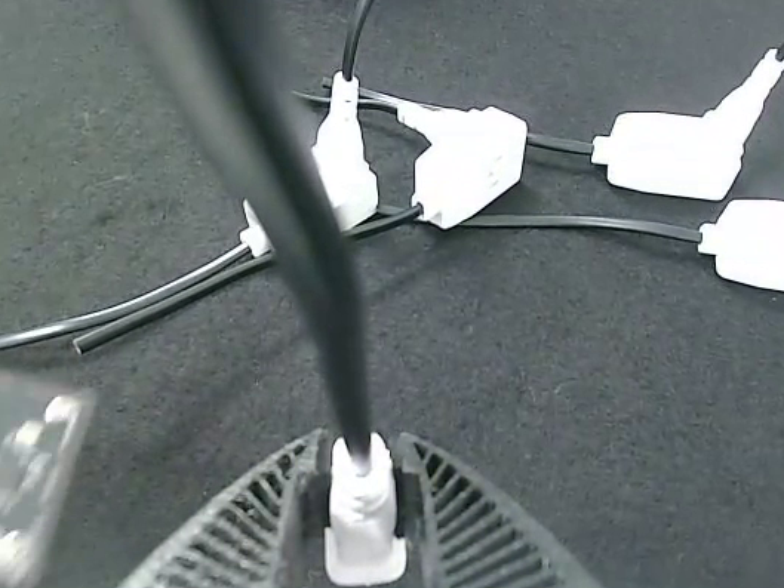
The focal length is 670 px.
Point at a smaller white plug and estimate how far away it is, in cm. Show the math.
Location: (360, 525)
Endpoints: (328, 509), (396, 509)
Size in the image = 396 - 328 = 68 px
True size: about 1.2 cm
Distance from the camera = focal length * true size / size in the image = 670 * 1.2 / 68 = 11.8 cm
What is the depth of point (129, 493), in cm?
22.2
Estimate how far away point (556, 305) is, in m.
0.25
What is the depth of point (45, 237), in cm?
27.7
